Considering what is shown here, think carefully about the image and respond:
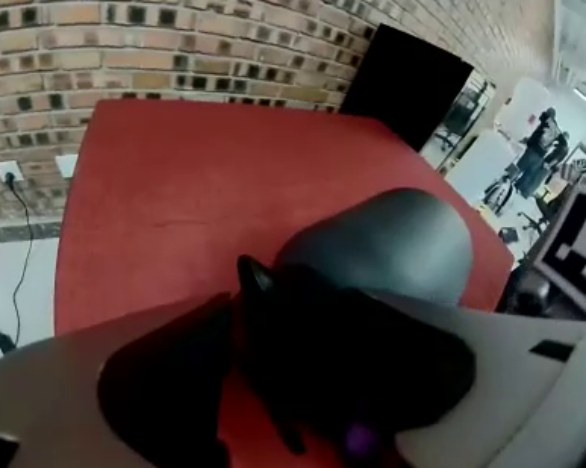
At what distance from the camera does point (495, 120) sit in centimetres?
116.1

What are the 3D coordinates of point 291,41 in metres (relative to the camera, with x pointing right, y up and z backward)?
(-0.002, 0.603, -0.557)

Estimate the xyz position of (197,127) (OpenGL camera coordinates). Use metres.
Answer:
(-0.168, 0.178, -0.348)

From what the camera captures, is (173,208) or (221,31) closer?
(173,208)

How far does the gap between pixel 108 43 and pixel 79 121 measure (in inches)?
10.31

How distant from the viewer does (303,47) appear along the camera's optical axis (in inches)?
23.30

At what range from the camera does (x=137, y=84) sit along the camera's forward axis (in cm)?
47.0

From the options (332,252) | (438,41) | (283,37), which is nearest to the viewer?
(332,252)

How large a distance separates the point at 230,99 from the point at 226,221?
593 mm

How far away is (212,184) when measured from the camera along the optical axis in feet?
0.956

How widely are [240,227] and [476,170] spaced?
1792 millimetres

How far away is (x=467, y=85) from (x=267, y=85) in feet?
2.141

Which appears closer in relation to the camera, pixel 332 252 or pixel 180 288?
pixel 332 252

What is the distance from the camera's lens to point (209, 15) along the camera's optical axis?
39.8 cm

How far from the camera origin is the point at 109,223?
0.687ft

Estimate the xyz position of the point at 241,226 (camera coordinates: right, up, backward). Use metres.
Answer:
(-0.061, 0.008, -0.272)

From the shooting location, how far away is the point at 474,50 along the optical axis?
3.177ft

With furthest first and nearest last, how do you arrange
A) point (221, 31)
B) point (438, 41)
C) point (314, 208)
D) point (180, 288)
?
point (438, 41), point (221, 31), point (314, 208), point (180, 288)

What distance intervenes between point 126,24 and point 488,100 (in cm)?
127.4

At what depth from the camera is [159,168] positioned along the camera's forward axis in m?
0.272

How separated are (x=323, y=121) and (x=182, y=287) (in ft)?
1.652

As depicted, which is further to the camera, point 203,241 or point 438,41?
point 438,41

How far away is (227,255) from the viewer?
0.807 ft
